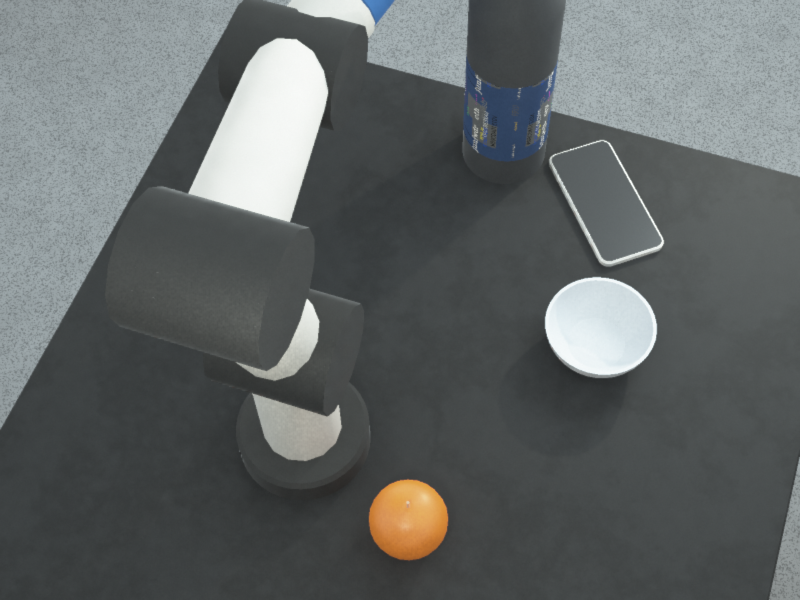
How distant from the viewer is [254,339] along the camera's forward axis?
740mm

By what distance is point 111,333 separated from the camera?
1.226 m

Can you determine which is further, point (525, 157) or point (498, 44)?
point (525, 157)

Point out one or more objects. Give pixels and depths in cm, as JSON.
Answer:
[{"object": "phone", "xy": [605, 203], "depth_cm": 128.3}]

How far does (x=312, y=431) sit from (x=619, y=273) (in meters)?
0.373

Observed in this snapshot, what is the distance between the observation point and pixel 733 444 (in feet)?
3.791

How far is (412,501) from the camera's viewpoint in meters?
1.066

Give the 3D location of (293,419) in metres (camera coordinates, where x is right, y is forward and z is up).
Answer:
(-0.089, 1.041, -0.100)

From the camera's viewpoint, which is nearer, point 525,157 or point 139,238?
point 139,238

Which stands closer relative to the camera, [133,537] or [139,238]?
[139,238]

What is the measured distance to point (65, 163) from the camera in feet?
7.683

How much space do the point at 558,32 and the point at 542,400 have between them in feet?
1.124

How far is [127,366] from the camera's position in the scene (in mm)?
1208

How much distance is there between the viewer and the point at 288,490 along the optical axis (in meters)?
1.113

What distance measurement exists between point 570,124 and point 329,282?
322 millimetres

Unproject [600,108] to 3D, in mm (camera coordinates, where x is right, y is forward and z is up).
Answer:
(384, 2385, 367)

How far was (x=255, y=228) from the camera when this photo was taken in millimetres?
754

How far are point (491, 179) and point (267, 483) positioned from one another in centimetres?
40.7
